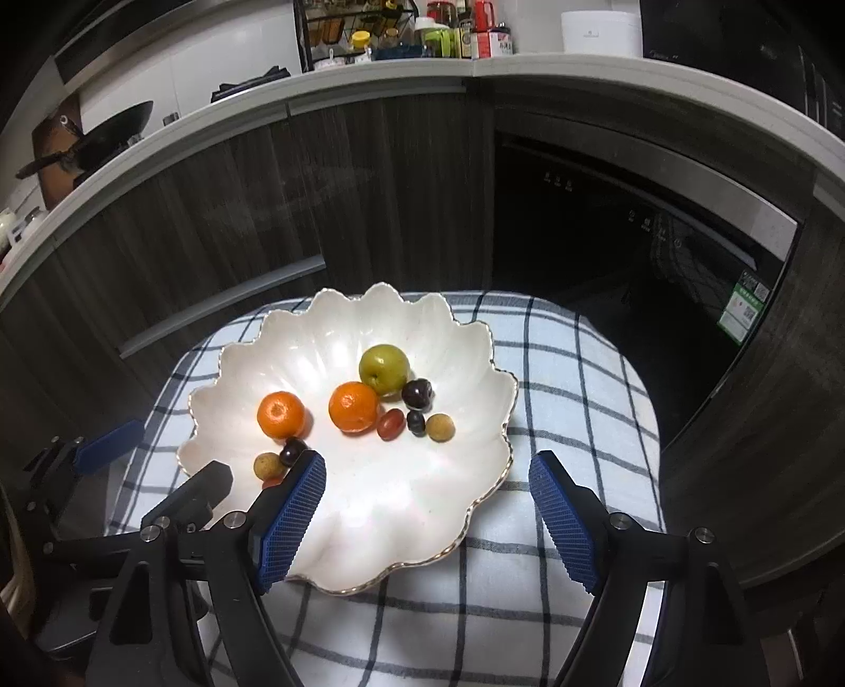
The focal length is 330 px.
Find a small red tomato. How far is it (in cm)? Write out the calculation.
Location: (391, 423)
Opposite edges: (379, 436), (403, 412)
Size in the image = √((403 - 379)² + (436 - 412)²) = 34 px
True size ≈ 2.9 cm
Depth = focal length · true size / size in the image = 330 · 2.9 / 34 = 28.1 cm
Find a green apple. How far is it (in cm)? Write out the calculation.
Location: (383, 368)
Opposite edges: (364, 352), (404, 384)
Size in the image = √((404 - 364)² + (384 - 352)²) = 51 px
True size ≈ 4.6 cm
Depth = focal length · true size / size in the image = 330 · 4.6 / 51 = 29.8 cm
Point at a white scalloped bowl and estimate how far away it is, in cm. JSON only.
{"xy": [397, 504], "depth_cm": 23.5}
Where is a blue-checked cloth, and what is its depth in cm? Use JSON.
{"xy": [494, 614], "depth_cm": 17.4}
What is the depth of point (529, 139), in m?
0.469
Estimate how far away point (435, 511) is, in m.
0.220
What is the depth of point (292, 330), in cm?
32.3
